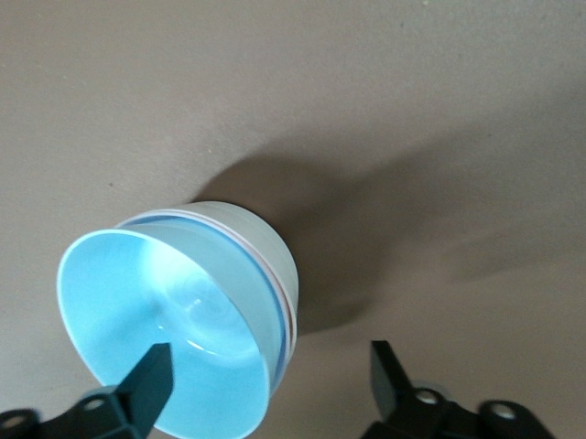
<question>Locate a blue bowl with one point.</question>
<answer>[165, 321]</answer>
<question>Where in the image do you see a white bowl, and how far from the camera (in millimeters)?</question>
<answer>[260, 242], 176 mm</answer>
